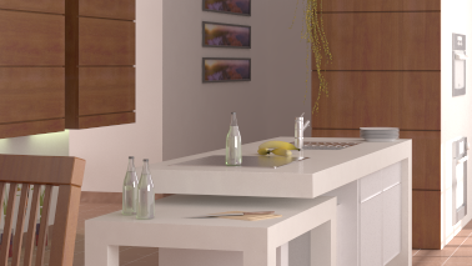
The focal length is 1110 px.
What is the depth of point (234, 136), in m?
4.811
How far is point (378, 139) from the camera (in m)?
6.442
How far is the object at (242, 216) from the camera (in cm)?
436.1
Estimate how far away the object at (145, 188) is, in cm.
429.4
